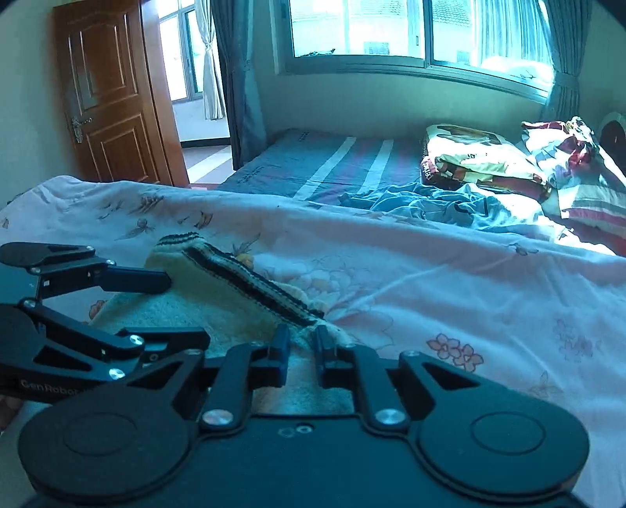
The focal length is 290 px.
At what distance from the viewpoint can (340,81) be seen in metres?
1.379

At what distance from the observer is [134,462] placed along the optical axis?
0.118 feet

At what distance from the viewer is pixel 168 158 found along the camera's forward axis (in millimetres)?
2171

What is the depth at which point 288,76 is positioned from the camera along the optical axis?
144.1 centimetres

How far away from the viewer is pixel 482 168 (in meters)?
0.858

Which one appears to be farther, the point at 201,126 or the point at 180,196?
the point at 201,126

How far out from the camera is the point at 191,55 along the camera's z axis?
2916 mm

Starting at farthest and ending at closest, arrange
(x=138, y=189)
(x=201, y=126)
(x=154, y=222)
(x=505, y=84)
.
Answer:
(x=201, y=126)
(x=505, y=84)
(x=138, y=189)
(x=154, y=222)

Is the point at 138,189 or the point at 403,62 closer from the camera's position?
the point at 138,189

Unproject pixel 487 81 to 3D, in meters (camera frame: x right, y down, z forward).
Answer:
(0.976, -0.996, 1.104)

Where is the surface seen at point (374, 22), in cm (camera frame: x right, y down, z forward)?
(40.1, -144.5, 123.5)

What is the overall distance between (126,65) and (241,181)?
163.2cm

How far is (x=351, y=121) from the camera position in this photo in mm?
1495

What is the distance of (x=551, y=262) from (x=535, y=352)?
110 mm

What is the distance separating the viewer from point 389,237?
25.3cm

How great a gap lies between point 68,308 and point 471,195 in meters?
0.899

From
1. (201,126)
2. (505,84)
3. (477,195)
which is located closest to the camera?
(477,195)

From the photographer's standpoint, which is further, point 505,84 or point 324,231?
point 505,84

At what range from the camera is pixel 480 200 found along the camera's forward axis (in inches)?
26.77

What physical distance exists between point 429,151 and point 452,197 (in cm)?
47.1

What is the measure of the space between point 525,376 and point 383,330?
0.108 m

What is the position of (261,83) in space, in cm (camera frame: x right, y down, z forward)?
(-27.4, -111.4, 150.6)

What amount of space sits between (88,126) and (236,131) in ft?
3.596
